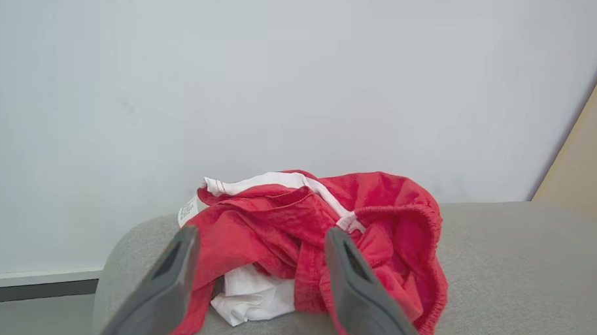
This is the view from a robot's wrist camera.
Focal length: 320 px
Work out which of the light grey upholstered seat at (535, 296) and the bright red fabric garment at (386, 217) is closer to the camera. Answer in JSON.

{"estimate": "bright red fabric garment"}

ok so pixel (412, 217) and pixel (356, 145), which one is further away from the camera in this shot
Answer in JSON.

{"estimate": "pixel (356, 145)"}

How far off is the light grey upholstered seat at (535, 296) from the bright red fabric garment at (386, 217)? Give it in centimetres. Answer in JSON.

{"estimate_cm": 22.8}

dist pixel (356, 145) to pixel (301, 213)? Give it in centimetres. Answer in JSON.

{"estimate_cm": 57.4}

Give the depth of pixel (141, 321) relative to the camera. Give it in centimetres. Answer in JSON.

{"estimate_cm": 6.6}

